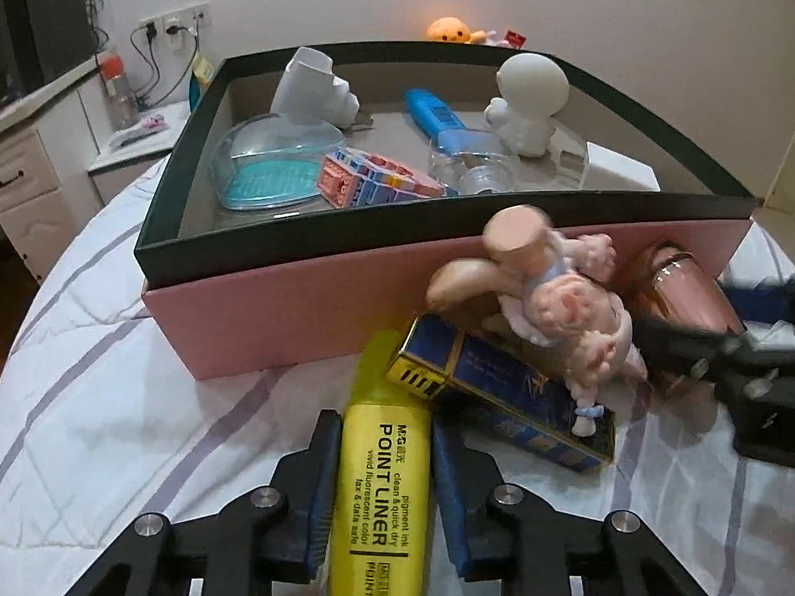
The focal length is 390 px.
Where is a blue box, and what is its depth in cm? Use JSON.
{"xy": [442, 363], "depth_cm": 10.2}
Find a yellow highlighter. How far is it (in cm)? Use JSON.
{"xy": [378, 530], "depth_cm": 9.1}
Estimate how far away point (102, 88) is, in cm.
84.4
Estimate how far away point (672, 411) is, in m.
0.124
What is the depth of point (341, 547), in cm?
8.8
